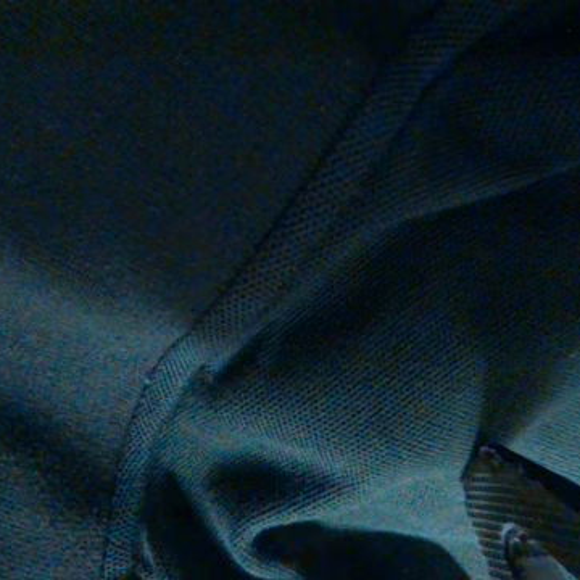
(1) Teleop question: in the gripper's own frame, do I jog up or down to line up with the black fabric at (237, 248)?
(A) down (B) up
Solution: (B) up
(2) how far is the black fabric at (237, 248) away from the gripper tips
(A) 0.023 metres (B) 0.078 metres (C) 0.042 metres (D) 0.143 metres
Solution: (C) 0.042 metres
